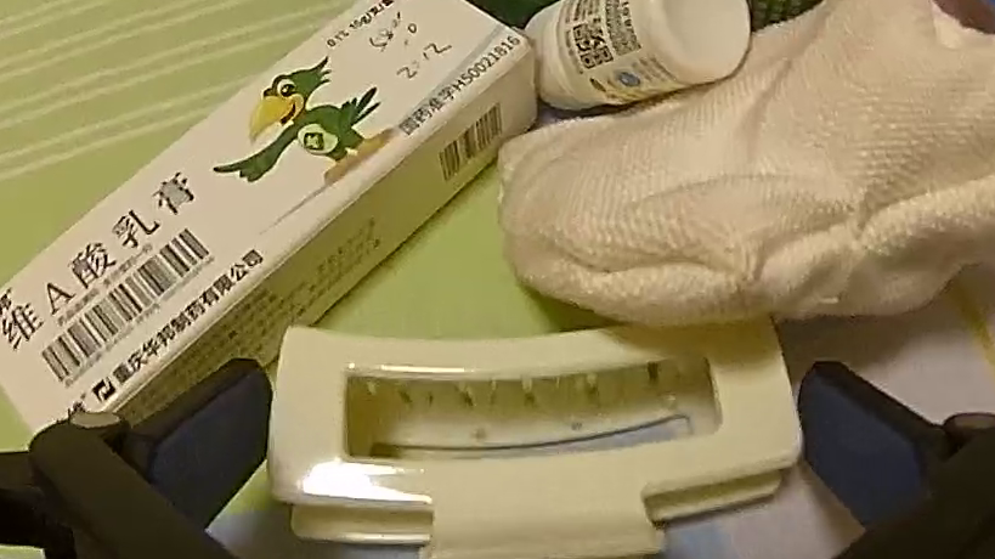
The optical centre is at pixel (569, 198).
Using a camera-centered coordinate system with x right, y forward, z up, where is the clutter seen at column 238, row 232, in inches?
[-2.2, 6.4, -0.6]

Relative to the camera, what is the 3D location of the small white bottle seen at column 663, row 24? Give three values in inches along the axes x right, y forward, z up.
[0.9, 6.5, 0.9]

